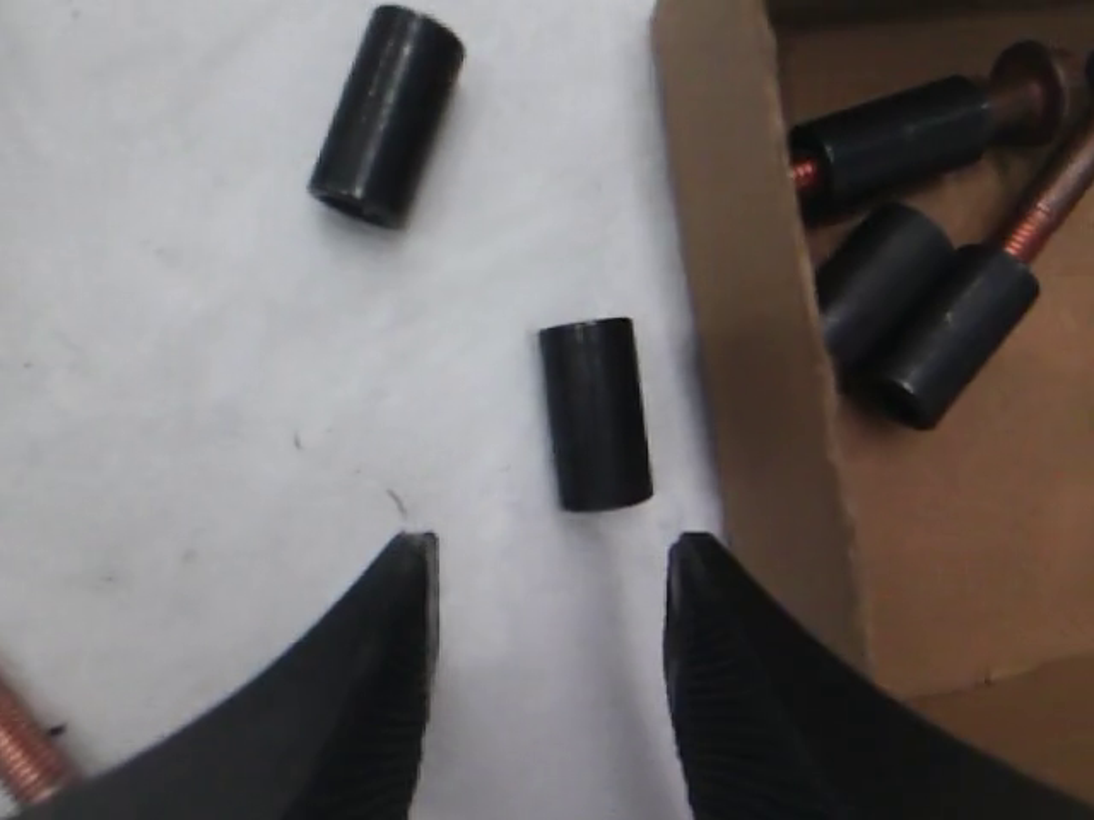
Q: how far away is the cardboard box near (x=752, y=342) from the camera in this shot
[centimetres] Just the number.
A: 14.1
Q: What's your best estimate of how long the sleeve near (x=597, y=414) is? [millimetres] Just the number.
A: 34
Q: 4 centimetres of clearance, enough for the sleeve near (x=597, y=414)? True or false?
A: true
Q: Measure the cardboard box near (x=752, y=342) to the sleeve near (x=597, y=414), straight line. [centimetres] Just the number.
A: 3.0
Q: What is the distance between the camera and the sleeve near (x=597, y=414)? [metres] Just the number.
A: 0.149
